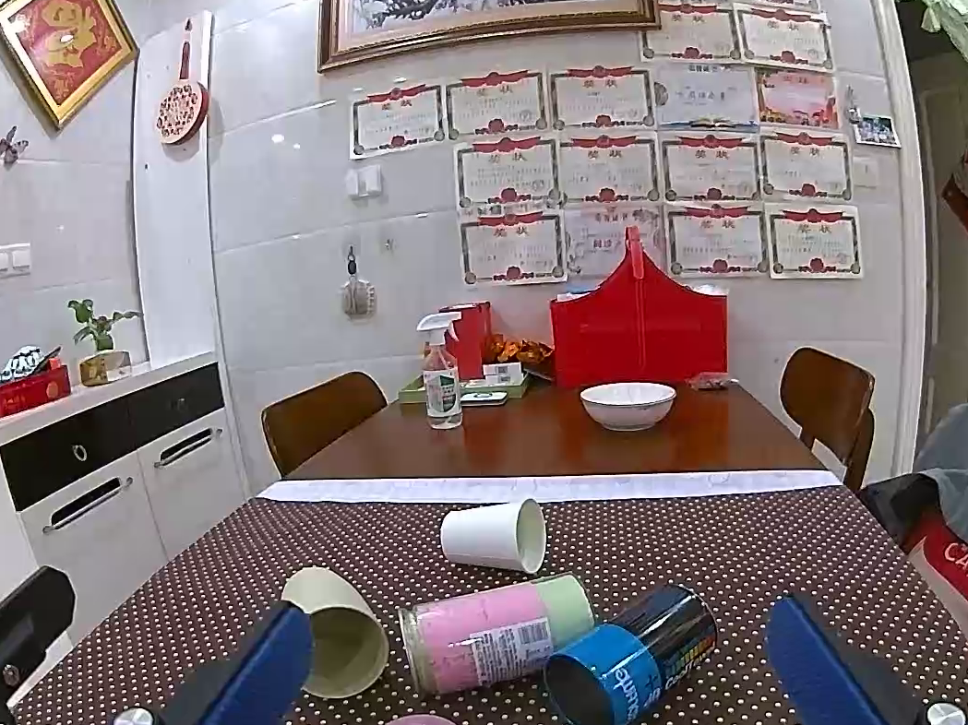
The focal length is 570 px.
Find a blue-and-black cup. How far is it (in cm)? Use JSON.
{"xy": [629, 661], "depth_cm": 32.7}
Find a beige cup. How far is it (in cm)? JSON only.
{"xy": [343, 638], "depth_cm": 41.4}
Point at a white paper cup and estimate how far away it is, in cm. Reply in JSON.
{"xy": [495, 534], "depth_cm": 53.0}
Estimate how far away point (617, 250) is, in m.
1.432
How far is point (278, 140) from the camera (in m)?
1.420
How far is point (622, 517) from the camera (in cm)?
65.6
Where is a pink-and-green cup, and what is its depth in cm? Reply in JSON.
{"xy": [495, 634], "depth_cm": 37.1}
